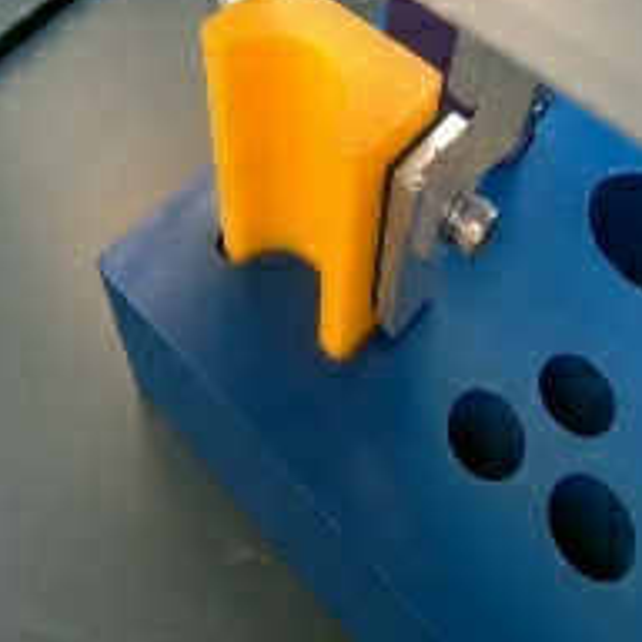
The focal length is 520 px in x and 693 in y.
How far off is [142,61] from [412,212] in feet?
0.755

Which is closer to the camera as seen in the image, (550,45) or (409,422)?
(550,45)

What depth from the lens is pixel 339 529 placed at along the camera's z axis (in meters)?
0.117

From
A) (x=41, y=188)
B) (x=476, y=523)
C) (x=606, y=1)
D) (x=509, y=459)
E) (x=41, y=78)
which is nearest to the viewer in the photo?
(x=606, y=1)

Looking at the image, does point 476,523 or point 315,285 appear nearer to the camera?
point 476,523

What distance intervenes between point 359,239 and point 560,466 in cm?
6.3

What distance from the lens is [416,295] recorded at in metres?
0.136

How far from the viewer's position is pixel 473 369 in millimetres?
138

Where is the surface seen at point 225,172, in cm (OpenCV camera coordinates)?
(-2.5, -3.0, 13.9)

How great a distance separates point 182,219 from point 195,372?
0.045 m

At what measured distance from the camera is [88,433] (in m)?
0.180

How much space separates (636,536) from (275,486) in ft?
0.273

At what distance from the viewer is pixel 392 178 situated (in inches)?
4.41

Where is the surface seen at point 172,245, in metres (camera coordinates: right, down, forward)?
(-0.045, -0.017, 0.156)

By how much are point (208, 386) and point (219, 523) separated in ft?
0.163

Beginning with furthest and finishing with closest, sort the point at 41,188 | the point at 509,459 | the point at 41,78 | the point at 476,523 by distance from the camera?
the point at 41,78, the point at 41,188, the point at 509,459, the point at 476,523

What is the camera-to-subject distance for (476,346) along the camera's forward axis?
0.462 feet

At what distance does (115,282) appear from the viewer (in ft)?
0.486

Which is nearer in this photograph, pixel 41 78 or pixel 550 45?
pixel 550 45

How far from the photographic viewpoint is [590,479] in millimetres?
124

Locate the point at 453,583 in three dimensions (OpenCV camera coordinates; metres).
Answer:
(0.028, 0.042, 0.112)

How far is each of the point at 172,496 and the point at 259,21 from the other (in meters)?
0.113

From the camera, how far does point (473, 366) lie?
138 mm
